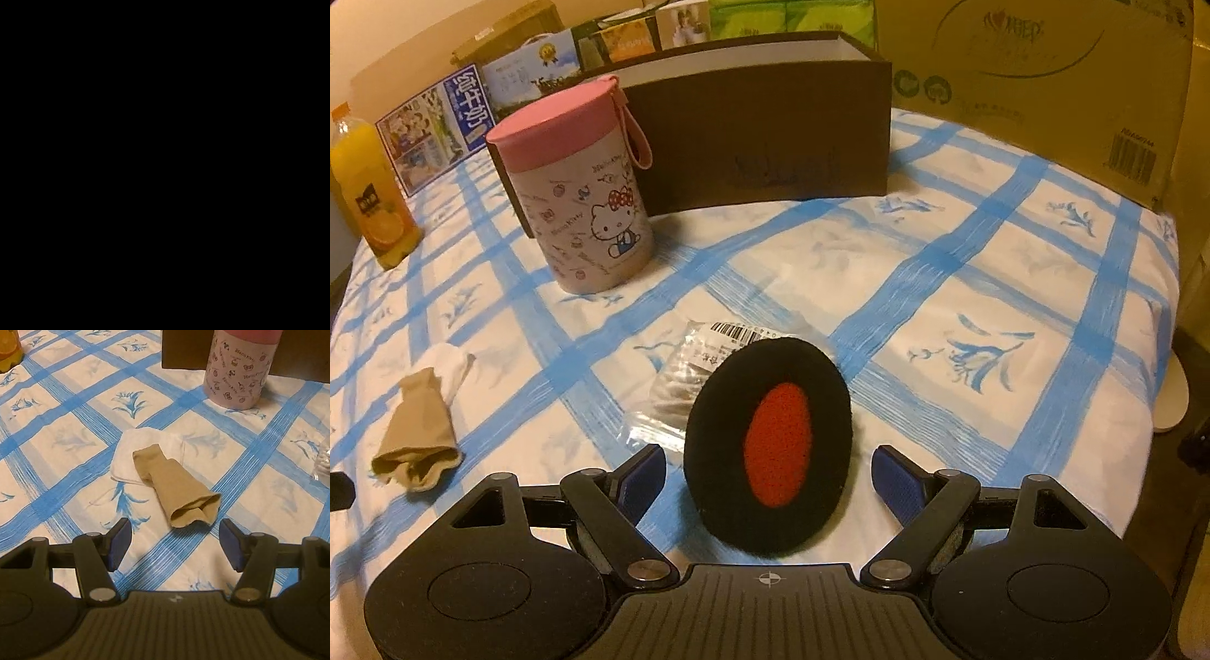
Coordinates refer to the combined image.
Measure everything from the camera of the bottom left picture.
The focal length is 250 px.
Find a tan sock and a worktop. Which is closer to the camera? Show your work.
Tan sock: at (182, 488), depth: about 21.5 cm
Worktop: at (49, 438), depth: about 27.2 cm
Depths: 21.5 < 27.2
Closer: tan sock
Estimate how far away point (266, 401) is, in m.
0.335
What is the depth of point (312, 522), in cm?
22.7
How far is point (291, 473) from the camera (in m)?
0.262
